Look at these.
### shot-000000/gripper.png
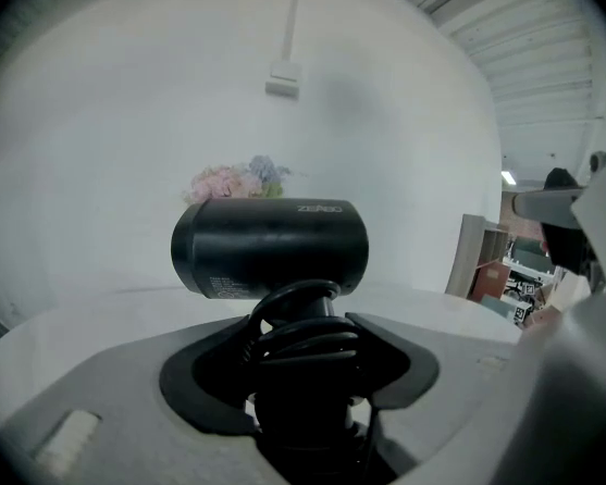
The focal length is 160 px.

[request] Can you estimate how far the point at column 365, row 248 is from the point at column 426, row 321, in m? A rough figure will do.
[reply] They're about 0.40 m apart.
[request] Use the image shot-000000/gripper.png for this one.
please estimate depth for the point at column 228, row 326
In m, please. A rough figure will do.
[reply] About 0.08 m from the camera.
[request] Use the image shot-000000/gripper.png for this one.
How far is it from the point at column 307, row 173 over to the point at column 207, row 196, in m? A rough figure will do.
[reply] roughly 0.27 m
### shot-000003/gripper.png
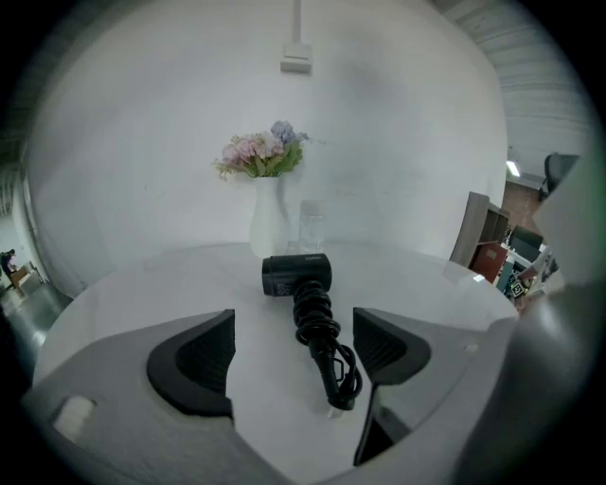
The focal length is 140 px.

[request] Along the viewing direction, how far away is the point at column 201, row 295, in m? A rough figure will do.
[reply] It's about 0.25 m away.
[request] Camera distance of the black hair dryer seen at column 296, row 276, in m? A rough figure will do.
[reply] Around 0.23 m.
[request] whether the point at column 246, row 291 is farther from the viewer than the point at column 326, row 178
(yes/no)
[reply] no
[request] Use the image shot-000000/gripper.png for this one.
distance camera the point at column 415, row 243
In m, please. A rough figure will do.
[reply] The depth is 0.59 m.
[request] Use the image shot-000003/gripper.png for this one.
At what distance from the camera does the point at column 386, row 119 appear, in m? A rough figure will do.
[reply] That's 0.35 m.
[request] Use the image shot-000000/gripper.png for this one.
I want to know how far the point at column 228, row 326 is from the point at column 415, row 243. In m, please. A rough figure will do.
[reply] roughly 0.72 m
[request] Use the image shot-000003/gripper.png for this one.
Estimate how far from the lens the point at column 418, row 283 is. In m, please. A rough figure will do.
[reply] 0.30 m.
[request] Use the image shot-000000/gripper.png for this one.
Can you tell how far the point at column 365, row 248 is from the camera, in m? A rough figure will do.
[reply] It's about 0.11 m away.
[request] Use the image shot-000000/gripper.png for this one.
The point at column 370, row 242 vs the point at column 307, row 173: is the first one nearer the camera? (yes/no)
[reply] no
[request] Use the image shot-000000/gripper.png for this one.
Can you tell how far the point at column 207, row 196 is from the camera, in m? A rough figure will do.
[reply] The point at column 207, row 196 sits about 0.25 m away.
